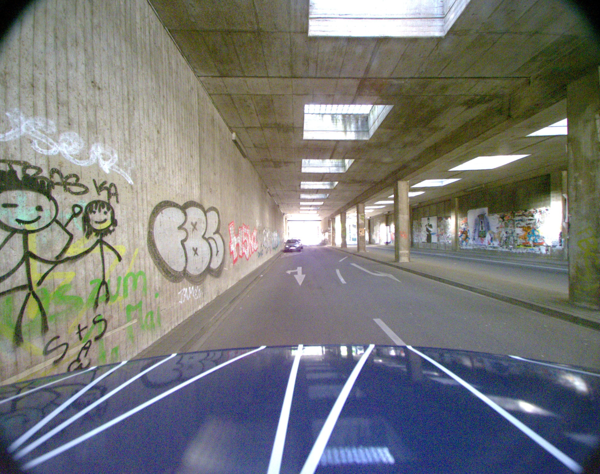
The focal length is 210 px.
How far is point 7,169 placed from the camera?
1.56 meters

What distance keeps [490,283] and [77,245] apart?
29.4 ft

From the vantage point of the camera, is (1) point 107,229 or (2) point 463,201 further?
(2) point 463,201

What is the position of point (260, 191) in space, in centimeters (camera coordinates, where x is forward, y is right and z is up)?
(1185, -230, 270)

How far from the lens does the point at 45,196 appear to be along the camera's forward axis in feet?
5.82

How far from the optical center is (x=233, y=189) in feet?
22.9

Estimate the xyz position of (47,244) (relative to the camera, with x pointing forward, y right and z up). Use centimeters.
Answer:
(177, -214, -4)

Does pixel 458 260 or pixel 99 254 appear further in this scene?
pixel 458 260

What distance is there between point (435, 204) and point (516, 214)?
7956 mm

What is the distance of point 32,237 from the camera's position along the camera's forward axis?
1.69 meters

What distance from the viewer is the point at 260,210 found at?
12.0m

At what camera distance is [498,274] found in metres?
8.10

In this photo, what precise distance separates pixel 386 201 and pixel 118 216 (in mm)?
23182

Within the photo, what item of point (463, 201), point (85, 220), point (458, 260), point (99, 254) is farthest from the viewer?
point (463, 201)

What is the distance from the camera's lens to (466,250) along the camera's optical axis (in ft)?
55.3

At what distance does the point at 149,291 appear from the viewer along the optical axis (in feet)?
9.76

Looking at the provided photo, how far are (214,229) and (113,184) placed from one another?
282cm

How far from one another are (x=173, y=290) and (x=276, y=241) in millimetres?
16180

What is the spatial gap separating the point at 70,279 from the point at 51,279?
0.50ft

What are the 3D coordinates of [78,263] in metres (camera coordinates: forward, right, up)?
(2.04, -2.16, -0.23)

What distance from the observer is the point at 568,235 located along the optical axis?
3857 millimetres

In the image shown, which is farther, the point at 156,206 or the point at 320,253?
the point at 320,253

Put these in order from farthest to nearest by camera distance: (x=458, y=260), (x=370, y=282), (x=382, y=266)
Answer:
(x=458, y=260) > (x=382, y=266) > (x=370, y=282)
